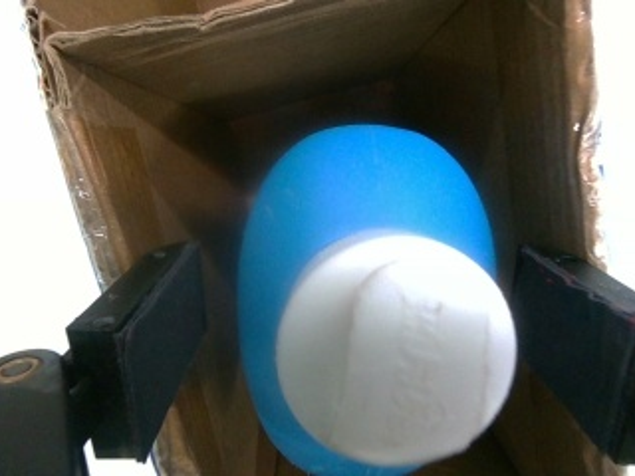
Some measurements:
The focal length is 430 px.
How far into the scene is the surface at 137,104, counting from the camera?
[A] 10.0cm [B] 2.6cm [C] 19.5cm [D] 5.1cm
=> A
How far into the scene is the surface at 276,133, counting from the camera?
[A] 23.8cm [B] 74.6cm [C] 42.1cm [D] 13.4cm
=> A
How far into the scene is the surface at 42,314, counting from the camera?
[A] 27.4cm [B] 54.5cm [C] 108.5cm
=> A
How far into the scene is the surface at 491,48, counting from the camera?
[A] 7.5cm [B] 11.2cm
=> B
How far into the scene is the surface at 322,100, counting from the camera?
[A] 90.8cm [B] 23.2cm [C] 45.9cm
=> B
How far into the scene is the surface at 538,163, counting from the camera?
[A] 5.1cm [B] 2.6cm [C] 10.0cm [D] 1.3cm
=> C
